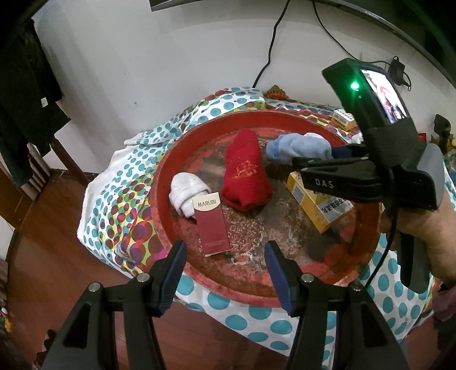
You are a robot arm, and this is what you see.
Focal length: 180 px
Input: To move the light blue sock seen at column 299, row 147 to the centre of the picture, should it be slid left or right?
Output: Left
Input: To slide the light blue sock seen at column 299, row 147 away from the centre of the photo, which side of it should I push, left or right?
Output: Left
